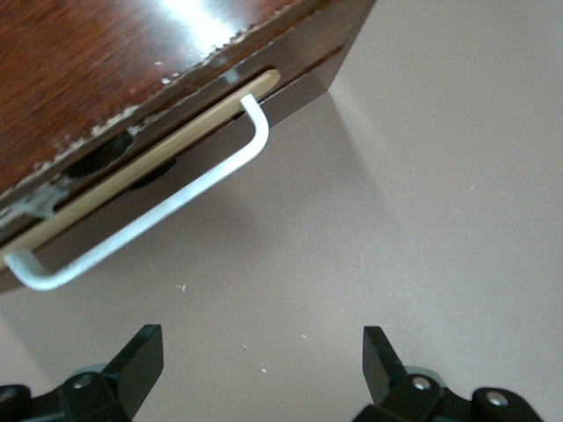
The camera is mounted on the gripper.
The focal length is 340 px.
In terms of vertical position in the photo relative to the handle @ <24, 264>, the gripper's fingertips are further down.
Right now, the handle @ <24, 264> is 5.6 in from the gripper tips.
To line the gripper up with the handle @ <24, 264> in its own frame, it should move 5.4 in to the left and 1.3 in up.
